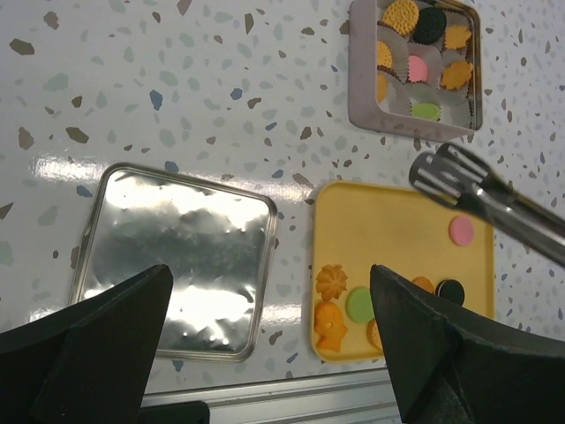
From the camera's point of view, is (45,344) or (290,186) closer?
(45,344)

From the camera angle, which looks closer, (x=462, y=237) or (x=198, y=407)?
(x=198, y=407)

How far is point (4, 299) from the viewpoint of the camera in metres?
0.30

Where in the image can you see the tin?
(364,71)

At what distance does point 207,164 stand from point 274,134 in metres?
0.09

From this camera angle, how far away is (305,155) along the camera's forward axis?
1.393ft

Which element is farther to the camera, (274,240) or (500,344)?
(274,240)

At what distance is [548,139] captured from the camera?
612mm

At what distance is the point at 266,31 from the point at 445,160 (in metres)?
0.26

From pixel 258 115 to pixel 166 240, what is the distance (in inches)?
6.96

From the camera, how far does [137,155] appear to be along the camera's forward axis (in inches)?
13.84

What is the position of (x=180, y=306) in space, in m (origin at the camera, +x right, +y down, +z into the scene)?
(-0.112, 0.096, 0.358)

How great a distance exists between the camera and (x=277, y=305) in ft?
1.31

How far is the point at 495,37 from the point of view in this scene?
0.57 meters

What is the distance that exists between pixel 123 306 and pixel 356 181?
369 mm

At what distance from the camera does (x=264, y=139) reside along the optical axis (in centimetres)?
40.5

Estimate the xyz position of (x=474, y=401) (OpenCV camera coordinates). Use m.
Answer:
(0.037, 0.037, 0.068)

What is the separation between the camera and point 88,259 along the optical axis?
0.33 m
